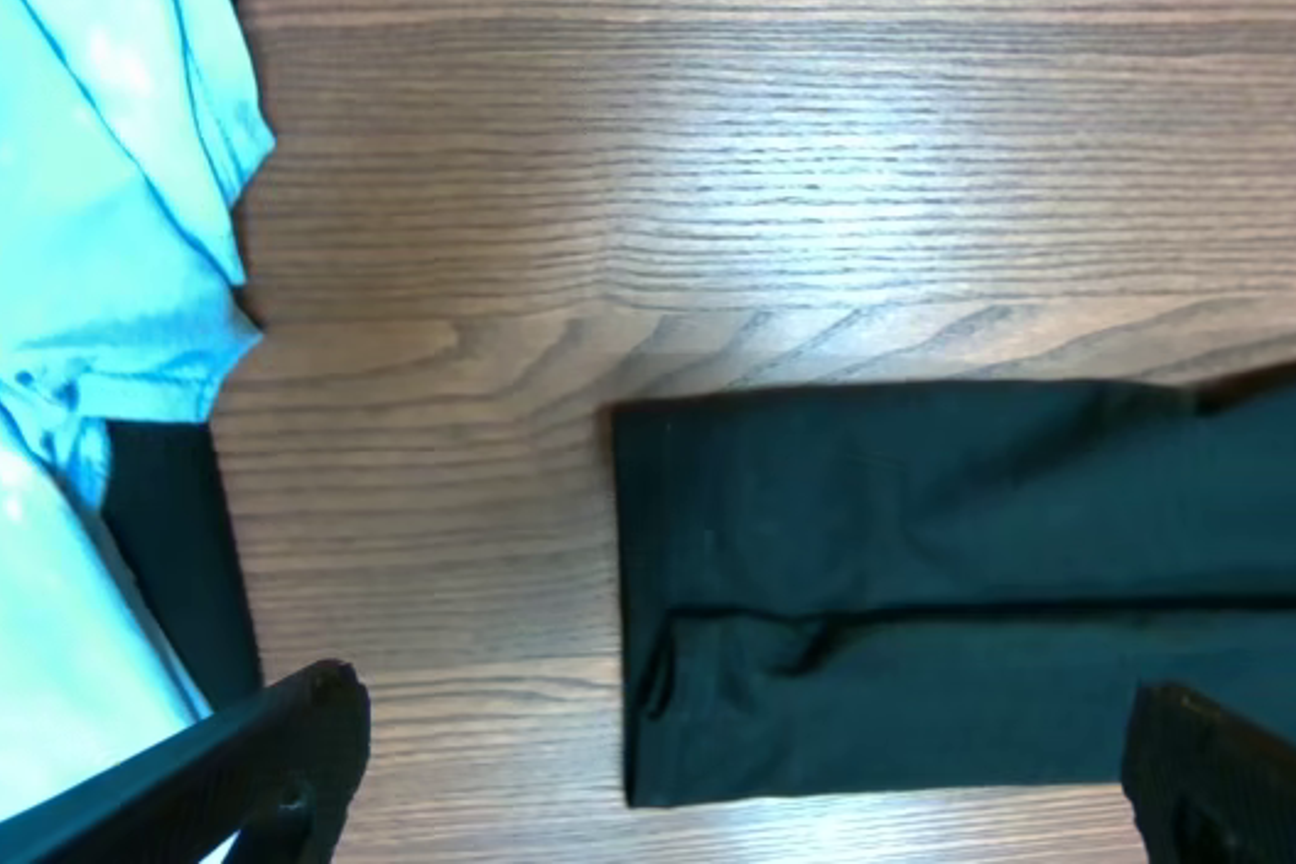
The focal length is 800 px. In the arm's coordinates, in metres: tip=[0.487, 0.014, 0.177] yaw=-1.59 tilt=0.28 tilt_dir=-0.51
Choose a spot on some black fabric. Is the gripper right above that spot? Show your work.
Black fabric: at (931, 555)
Spot straight below the gripper: (677, 412)
Gap right in the image ≈ 0.093 m
Gap up in the image ≈ -0.054 m
Image right, in the arm's axes = (cos(yaw), sin(yaw)) = (cos(-1.59), sin(-1.59)) = (-0.019, -1.000)
Image up, in the arm's axes = (-sin(yaw), cos(yaw)) = (1.000, -0.019)
Move = gap right × image right + gap up × image up = 0.093 × (-0.019, -1.000) + (-0.054) × (1.000, -0.019) = (-0.056, -0.092) m
New position = tip + move = (0.487, 0.014) + (-0.056, -0.092) = (0.431, -0.078) m
Distance to move = √((-0.056)² + (-0.092)²) = 0.108 m
Lined up (within 0.02 m)? 0.108 ≥ 0.02, so no
